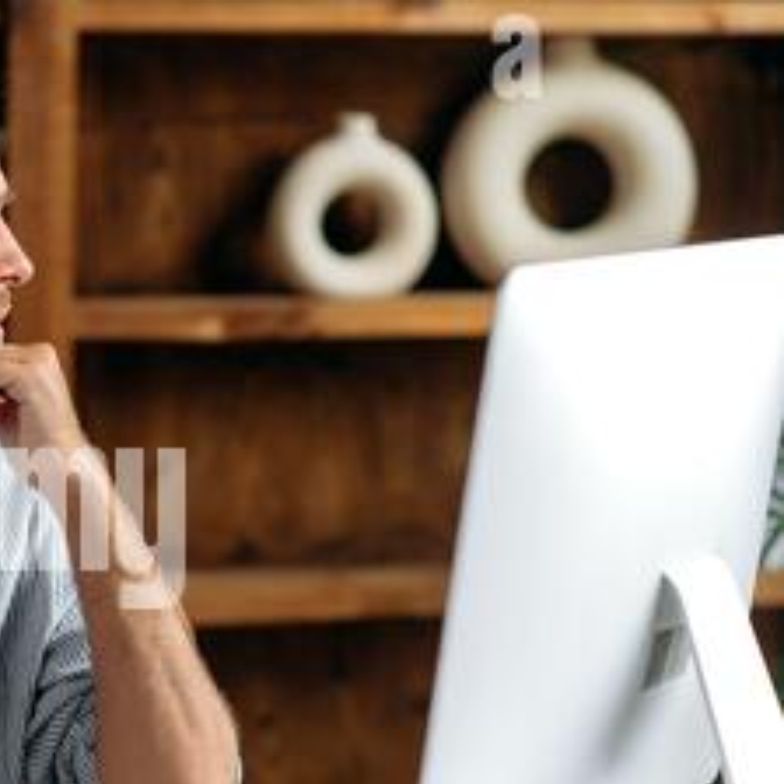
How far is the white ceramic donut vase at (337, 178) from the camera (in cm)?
427.4
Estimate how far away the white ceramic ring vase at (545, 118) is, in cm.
431.0
